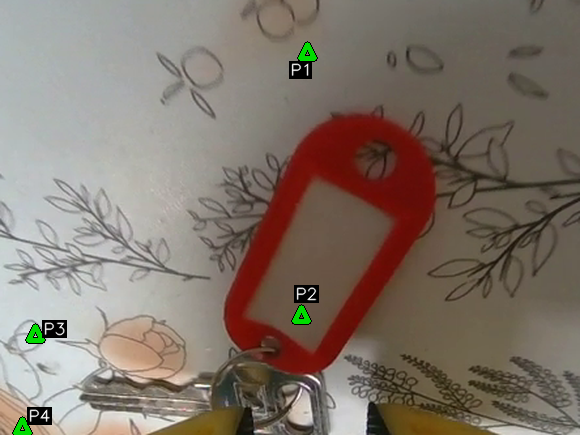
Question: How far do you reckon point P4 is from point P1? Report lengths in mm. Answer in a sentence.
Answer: Taking depth into account, point P4 and point P1 are 110 millimeters apart.

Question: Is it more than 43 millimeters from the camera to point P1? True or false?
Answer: true

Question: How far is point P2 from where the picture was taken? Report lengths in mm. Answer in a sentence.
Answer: From the viewpoint of this photo, point P2 is 87 millimeters away.

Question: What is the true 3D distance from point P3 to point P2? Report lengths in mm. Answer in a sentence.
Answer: As the crow flies, point P3 to point P2 is 58 millimeters.

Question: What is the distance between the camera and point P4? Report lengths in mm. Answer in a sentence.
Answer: Point P4 is at a depth of 121 millimeters.

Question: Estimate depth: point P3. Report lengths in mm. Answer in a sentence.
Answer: Looking through the camera, point P3 is about 105 millimeters away.

